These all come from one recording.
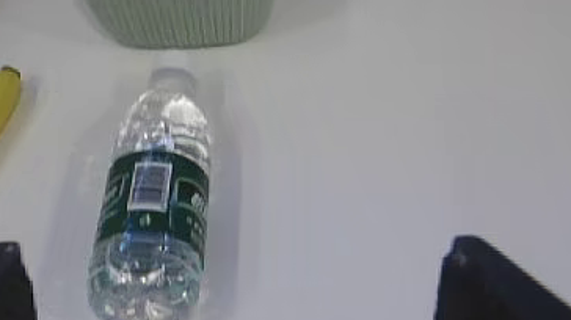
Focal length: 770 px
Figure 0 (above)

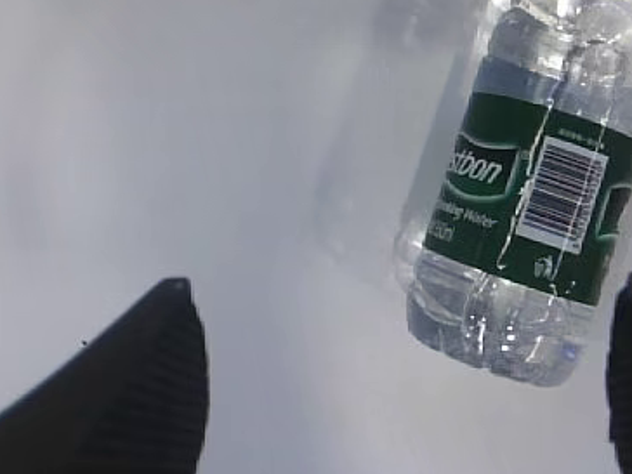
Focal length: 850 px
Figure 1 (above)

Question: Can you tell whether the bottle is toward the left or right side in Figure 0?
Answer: left

